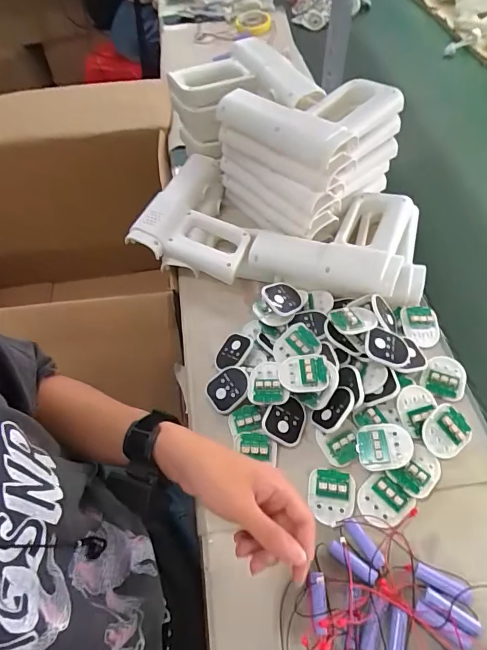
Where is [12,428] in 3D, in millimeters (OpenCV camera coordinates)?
(-156, 70, 279)

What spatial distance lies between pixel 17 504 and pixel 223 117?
545 millimetres

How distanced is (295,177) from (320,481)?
39.6 cm

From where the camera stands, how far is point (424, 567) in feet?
1.33

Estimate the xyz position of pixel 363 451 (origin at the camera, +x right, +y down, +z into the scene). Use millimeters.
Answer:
(134, 142, 466)

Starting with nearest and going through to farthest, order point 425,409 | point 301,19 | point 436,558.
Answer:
1. point 436,558
2. point 425,409
3. point 301,19

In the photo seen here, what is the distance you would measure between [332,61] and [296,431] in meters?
0.71

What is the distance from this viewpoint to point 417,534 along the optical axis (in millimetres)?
425

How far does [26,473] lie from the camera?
0.918ft

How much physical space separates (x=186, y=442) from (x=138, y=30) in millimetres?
1801

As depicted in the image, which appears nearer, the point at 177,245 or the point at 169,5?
the point at 177,245

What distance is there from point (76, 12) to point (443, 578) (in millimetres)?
2117

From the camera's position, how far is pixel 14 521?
0.26 meters

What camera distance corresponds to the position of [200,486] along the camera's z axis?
0.36 metres

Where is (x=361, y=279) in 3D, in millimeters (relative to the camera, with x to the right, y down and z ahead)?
(156, -60, 548)

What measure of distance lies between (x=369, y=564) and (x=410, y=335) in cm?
27.6

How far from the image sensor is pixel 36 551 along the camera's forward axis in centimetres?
27.7

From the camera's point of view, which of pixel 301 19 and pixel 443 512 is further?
pixel 301 19

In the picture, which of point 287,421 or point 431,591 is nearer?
point 431,591

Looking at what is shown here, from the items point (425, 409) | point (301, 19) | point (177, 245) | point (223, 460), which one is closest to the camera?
point (223, 460)

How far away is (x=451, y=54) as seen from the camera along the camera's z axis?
100.7cm

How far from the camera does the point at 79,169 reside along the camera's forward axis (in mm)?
1015

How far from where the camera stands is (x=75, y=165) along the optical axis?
1.01 m
